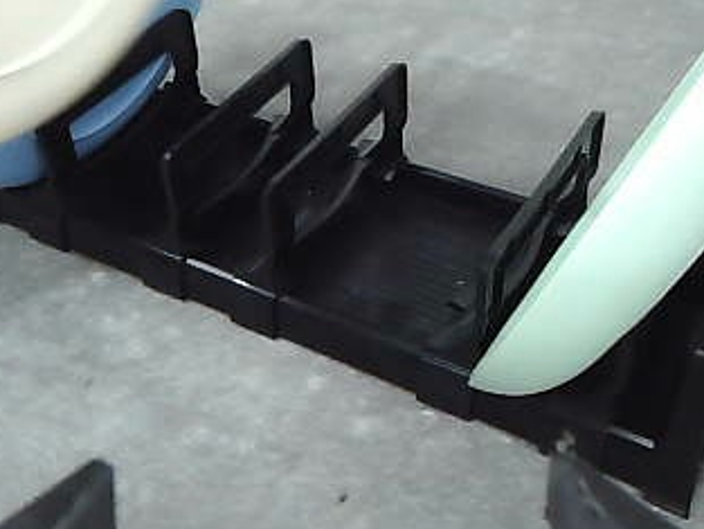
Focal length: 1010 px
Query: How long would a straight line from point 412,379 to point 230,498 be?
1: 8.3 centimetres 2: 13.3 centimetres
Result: 1
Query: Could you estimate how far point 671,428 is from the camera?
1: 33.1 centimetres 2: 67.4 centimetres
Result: 1
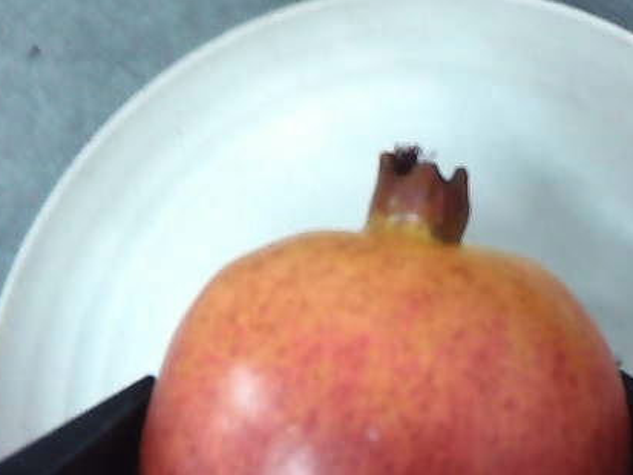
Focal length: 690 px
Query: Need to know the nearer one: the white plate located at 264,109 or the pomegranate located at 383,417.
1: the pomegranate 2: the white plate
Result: 1
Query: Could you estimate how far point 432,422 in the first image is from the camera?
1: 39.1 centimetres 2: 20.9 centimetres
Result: 1
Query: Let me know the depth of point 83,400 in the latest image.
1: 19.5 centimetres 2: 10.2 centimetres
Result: 1
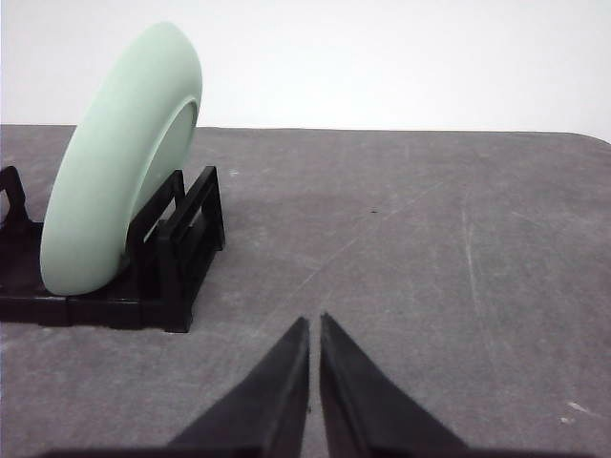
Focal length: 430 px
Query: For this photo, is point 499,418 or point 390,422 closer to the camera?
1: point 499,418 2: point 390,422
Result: 2
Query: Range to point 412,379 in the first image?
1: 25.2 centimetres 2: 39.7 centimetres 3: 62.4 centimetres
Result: 2
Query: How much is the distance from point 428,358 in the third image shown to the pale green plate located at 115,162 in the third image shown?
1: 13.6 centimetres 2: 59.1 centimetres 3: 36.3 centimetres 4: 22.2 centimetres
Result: 4
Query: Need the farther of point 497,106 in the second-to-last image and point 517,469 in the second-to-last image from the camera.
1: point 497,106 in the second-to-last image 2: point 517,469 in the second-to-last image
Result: 1
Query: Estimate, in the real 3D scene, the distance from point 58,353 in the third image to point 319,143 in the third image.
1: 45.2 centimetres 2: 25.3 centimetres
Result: 1
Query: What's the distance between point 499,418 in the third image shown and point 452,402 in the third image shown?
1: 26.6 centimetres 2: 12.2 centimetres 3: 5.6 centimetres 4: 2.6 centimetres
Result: 4
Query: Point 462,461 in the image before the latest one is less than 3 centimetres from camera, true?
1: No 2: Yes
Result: 1
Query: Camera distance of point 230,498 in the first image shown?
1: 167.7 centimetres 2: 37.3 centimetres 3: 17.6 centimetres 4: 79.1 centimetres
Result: 2
